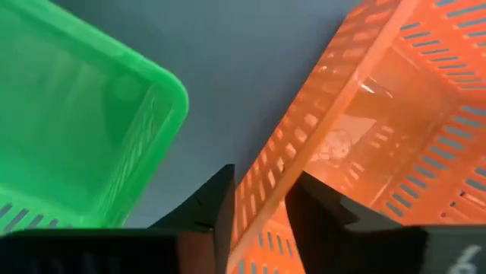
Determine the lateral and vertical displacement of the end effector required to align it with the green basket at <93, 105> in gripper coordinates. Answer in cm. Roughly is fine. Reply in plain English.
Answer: To line the gripper up with the green basket at <93, 105> in its own frame, it should move 8cm left and 3cm up.
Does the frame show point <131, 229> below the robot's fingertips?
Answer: Yes.
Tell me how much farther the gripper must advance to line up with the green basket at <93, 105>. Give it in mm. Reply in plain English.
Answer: Moving straight along its axis, the tool tip reaches the level of the green basket at <93, 105> after 11mm.
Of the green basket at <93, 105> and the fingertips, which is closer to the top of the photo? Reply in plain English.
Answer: The green basket at <93, 105> is closer to the top edge than the fingertips.
